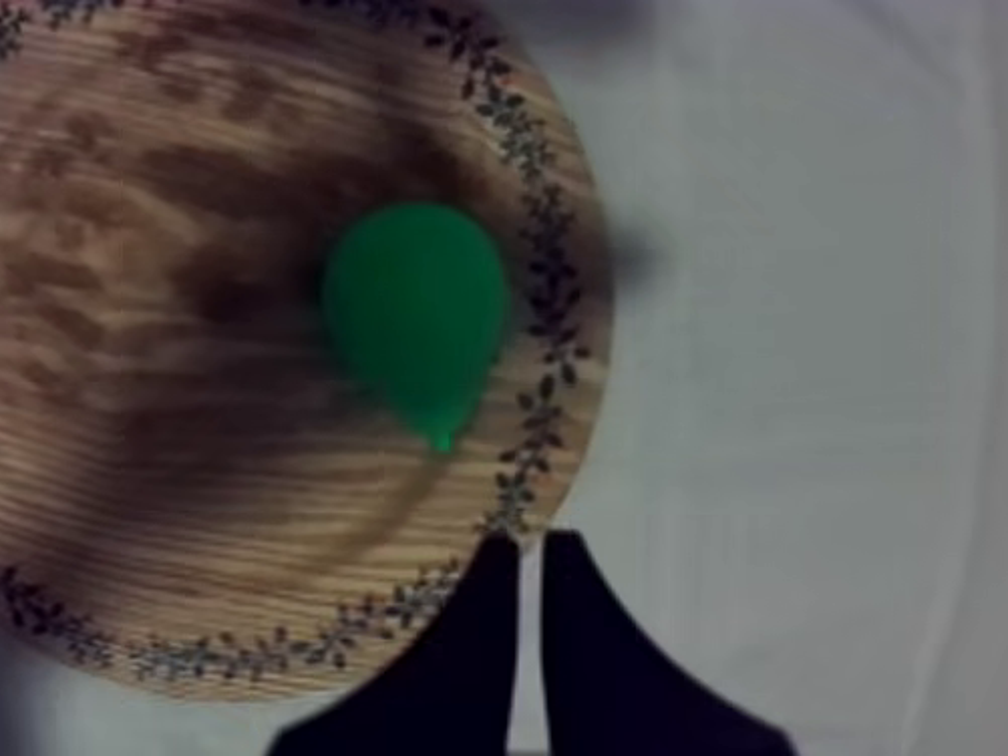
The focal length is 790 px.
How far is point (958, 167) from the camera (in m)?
0.35
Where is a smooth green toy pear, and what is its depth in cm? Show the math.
Location: (415, 276)
Edge pixels: (360, 383), (490, 238)
Size in pixels = sqrt((490 - 360)**2 + (383 - 238)**2) = 195 px
Physical size ~ 6.3 cm
Depth = focal length * physical size / size in pixels = 790 * 6.3 / 195 = 25.5 cm
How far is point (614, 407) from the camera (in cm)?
31.9
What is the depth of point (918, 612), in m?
0.41
